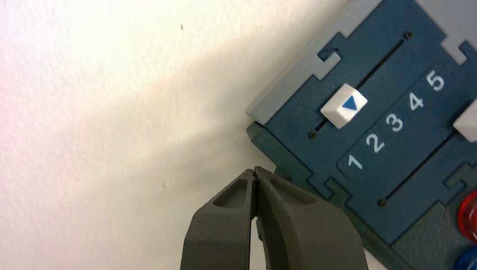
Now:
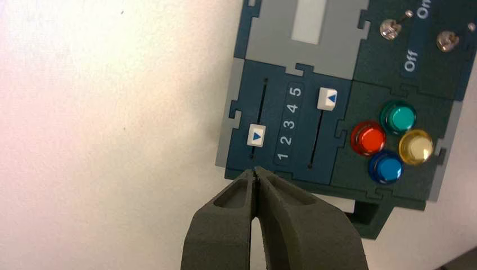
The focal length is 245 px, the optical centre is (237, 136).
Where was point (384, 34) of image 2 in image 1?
out of view
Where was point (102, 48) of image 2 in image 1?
[148, 71]
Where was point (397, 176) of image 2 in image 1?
out of view
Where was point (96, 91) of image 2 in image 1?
[131, 129]
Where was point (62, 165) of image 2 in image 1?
[72, 222]
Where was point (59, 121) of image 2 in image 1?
[76, 163]
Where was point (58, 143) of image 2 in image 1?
[71, 192]
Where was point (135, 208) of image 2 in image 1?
out of view
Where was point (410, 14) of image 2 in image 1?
out of view
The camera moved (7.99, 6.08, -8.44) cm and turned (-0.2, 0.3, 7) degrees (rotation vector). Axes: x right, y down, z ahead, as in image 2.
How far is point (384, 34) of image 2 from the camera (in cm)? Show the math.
Match in image 1: out of view, so can't triangulate
Depth ≈ 21.5 cm
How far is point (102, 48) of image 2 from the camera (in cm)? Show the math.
Match in image 1: (148, 71)
Lens distortion: small
Without the rotation = (148, 71) rotated by (0.2, -0.3, -7) degrees = (139, 81)
Shift in x = 139 − 102 = 37 px
Pixels from centre = 139 − 237 = -98 px
Depth = (focal length × move right − pixels from centre × move ahead) ÷ shift = (245 × 7.99 − (-98) × (-8.44)) ÷ 37 = (1957.55 − 827.12) ÷ 37 = 1130.43 ÷ 37 = 30.6 cm
